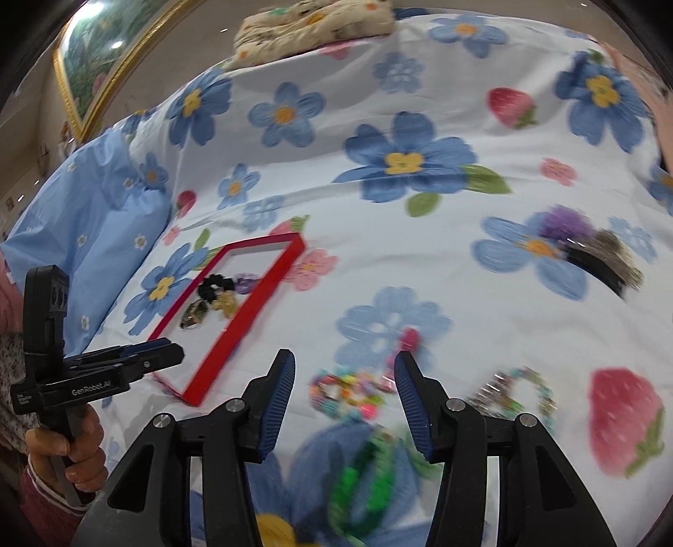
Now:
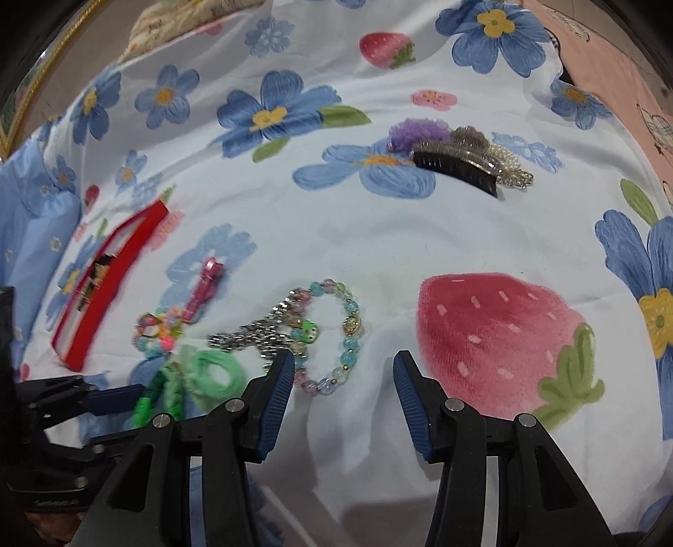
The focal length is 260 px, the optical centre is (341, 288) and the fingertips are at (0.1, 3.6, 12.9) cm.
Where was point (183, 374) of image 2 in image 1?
[397, 445]
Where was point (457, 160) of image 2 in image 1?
[602, 263]
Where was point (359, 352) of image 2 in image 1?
[558, 431]
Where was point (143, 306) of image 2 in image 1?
[307, 357]
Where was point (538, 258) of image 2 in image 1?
[646, 355]
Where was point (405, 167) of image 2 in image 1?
[561, 260]
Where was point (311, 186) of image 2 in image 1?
[494, 268]
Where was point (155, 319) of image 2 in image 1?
[338, 380]
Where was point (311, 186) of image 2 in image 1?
[494, 267]
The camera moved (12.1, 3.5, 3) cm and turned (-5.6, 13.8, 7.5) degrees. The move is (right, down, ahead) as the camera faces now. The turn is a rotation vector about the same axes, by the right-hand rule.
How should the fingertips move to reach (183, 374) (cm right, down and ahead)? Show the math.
In image 1: (397, 445)
Lens distortion: too large to triangulate
Depth ~ 14.0 cm
Right of the camera ~ -10.3 cm
Down from the camera ~ 5.6 cm
Offset = (right, down, depth) - fingertips = (-10.3, 5.6, 14.0) - (0.1, 3.6, 12.9) = (-10.4, 2.0, 1.1) cm
Between the fingers? no
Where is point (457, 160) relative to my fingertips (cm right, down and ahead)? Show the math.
In image 1: (602, 263)
Lens distortion: large, but it mostly cancels out here
With the camera's turn undone = (602, 263) rotated by (5.6, -13.8, -7.5) degrees = (497, 219)
Parallax in y = 219 - 160 = 59 px
Pixels from centre = 219 - 288 = -69 px
Depth = (focal length * move down - pixels from centre * move ahead) / parallax = (260 * 3.5 - (-69) * 3) / 59 = (910 - (-207)) / 59 = 1117 / 59 = 18.9 cm
Right of the camera ~ 10.0 cm
Down from the camera ~ -11.1 cm
Offset = (right, down, depth) - fingertips = (10.0, -11.1, 18.9) - (0.1, 3.6, 12.9) = (9.9, -14.7, 6.0) cm
Between the fingers? no
